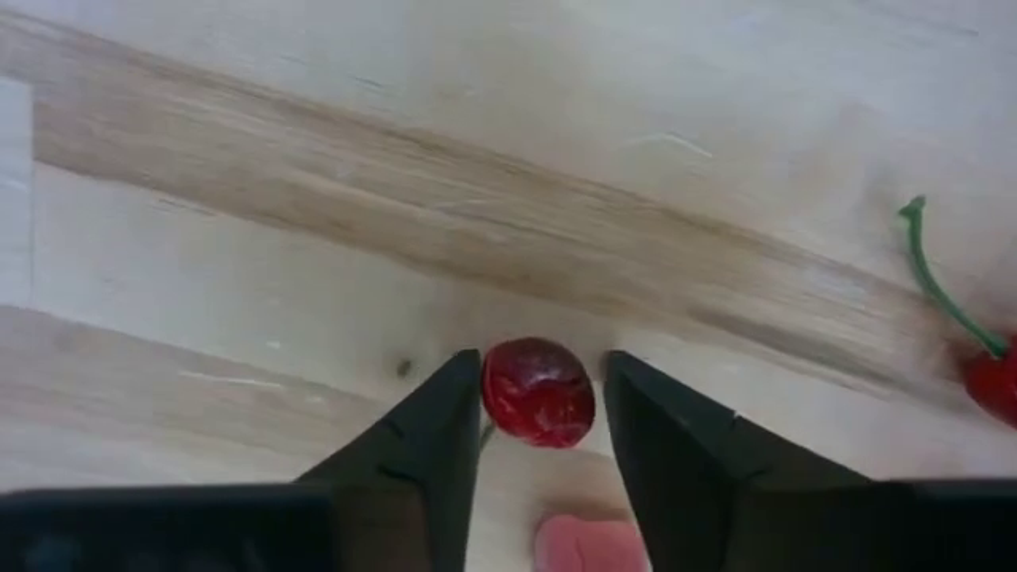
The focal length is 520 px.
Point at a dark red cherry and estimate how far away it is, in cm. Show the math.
Location: (539, 391)
Edges: (538, 337), (538, 445)
Size in pixels = 445 - 337 = 108 px
Actual size ≈ 2.1 cm
Distance = focal length × actual size / size in pixels = 520 × 2.1 / 108 = 10.1 cm
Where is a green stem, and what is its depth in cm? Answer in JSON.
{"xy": [938, 293], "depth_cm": 10.7}
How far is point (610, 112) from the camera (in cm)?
9.1
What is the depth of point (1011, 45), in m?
0.090
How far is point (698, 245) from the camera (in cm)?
10.2
